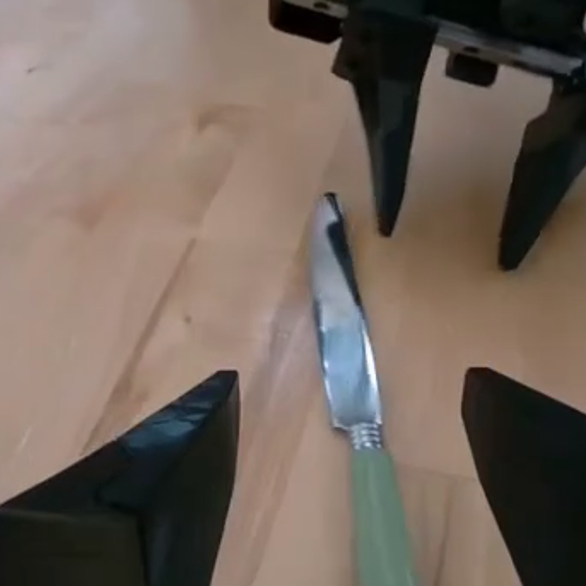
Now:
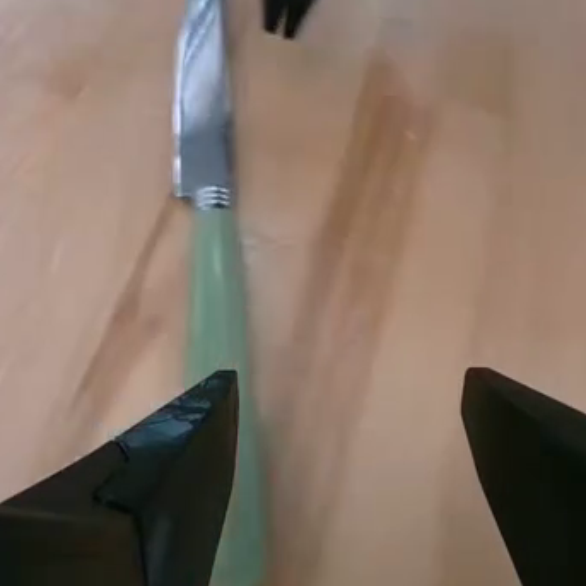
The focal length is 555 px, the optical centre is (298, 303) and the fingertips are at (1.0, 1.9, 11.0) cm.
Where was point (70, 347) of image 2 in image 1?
[78, 416]
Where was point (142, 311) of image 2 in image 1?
[134, 388]
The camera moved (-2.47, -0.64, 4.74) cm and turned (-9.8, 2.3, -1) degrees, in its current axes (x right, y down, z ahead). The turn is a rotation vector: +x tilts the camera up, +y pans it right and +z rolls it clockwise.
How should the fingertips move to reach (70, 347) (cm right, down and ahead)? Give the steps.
Same point in image 1: (78, 416)
Lens distortion: small
Without the rotation = (78, 416) rotated by (9.8, -2.3, 1) degrees = (55, 317)
Shift in y = 317 - 347 = -30 px
Pixels from centre = 317 - 303 = 14 px
Depth = (focal length * move down - pixels from centre * move ahead) / shift = (555 * (-0.64) - 14 * 4.74) / (-30) = (-355.2 - 66.36) / (-30) = -421.56 / (-30) = 14.1 cm
Right of the camera = (x - centre x) * depth / focal length = (70 - 298) * 14.1 / 555 = -5.8 cm
Down from the camera = (y - centre y) * depth / focal length = (347 - 303) * 14.1 / 555 = 1.1 cm
From the fingertips = (right, down, depth) - fingertips = (-5.8, 1.1, 14.1) - (1.0, 1.9, 11.0) = (-6.8, -0.8, 3.1) cm
Between the fingers? no
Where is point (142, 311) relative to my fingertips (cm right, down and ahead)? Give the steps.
Same point in image 1: (134, 388)
Lens distortion: small
Without the rotation = (134, 388) rotated by (9.8, -2.3, 1) degrees = (111, 290)
Shift in x = 111 - 142 = -31 px
Pixels from centre = 111 - 298 = -187 px
Depth = (focal length * move right - pixels from centre * move ahead) / shift = (555 * (-2.47) - (-187) * 4.74) / (-31) = (-1370.85 - (-886.38)) / (-31) = -484.47 / (-31) = 15.6 cm
Right of the camera = (x - centre x) * depth / focal length = (142 - 298) * 15.6 / 555 = -4.4 cm
Down from the camera = (y - centre y) * depth / focal length = (311 - 303) * 15.6 / 555 = 0.2 cm
From the fingertips = (right, down, depth) - fingertips = (-4.4, 0.2, 15.6) - (1.0, 1.9, 11.0) = (-5.4, -1.7, 4.6) cm
Between the fingers? no
